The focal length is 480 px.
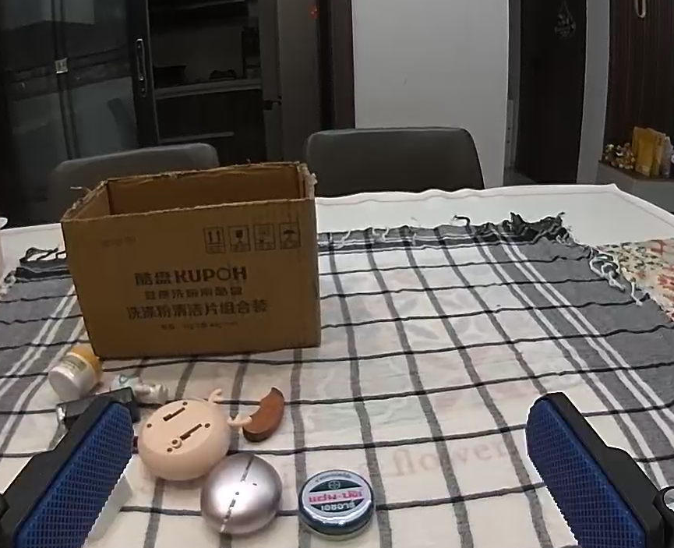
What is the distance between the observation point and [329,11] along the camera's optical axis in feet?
4.80

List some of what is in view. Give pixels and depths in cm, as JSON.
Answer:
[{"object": "cardboard box", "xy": [196, 263], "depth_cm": 40.2}]

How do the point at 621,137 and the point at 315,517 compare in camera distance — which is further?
the point at 621,137

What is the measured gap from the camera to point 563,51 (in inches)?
113.06

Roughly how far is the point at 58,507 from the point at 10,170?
208.3 cm

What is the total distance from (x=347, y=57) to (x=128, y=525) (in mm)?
1563

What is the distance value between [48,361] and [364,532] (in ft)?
1.21

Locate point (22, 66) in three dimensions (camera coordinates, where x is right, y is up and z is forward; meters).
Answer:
(-1.225, 0.803, 1.454)

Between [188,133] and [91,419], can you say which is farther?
[188,133]

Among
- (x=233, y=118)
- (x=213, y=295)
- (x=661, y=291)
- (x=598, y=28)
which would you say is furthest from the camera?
(x=233, y=118)

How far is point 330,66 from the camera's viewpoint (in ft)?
5.16

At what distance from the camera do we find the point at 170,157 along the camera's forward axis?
87.0 centimetres

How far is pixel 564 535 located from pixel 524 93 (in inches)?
154.44

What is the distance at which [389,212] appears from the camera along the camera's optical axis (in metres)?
0.82

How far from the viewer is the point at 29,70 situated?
146.4cm

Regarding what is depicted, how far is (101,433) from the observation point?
0.09 meters

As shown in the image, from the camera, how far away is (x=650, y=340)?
1.431 ft

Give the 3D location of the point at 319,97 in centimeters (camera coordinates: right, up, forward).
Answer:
(-6.5, 69.1, 179.2)
